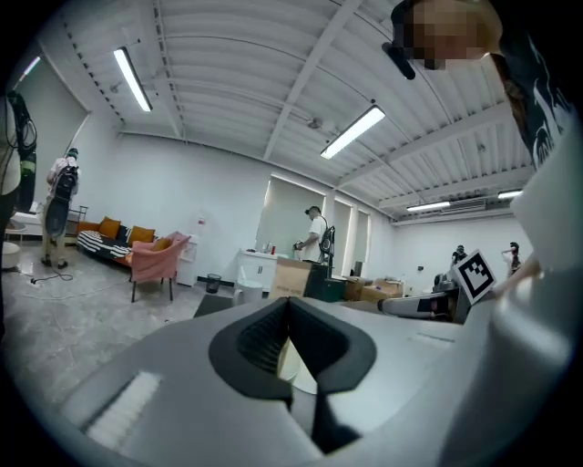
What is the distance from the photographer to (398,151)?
5.892 ft

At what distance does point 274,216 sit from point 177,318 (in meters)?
2.500

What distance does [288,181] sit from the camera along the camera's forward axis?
3.226 metres

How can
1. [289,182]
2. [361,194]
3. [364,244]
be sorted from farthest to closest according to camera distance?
[364,244] → [361,194] → [289,182]

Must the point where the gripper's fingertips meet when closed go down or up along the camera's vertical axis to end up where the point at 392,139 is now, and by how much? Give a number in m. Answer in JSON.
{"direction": "up", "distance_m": 1.527}

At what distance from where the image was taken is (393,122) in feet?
4.462

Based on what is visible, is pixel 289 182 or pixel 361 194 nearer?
pixel 289 182

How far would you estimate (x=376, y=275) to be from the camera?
4045 mm

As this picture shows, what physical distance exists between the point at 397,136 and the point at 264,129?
223.0 cm

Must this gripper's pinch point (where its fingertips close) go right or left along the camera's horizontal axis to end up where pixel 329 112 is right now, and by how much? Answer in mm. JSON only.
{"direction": "right", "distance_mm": 586}

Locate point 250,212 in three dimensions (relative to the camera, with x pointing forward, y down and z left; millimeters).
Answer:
(2790, -377, 762)

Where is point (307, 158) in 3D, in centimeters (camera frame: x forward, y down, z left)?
(279.0, -157.4, -43.3)

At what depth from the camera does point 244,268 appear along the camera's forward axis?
7.182ft

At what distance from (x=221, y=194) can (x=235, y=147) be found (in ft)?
3.433

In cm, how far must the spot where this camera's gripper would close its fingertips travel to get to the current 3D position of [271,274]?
235.7

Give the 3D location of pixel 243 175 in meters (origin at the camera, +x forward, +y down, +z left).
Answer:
(2.761, -1.171, 0.941)

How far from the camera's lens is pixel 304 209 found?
11.105 ft

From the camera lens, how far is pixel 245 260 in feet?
7.233

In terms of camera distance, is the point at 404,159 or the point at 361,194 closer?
the point at 404,159

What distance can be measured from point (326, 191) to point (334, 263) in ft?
6.512

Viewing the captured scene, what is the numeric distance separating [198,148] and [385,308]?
11.773 feet

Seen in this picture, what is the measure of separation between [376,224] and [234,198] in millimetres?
4443

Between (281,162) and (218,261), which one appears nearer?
(218,261)

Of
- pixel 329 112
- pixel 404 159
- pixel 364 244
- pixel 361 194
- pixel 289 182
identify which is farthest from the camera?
pixel 364 244

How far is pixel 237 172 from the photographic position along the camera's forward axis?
2.712 m

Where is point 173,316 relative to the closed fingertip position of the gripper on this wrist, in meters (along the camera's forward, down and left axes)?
(0.953, 0.870, 1.219)

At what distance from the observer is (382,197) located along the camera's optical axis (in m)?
3.665
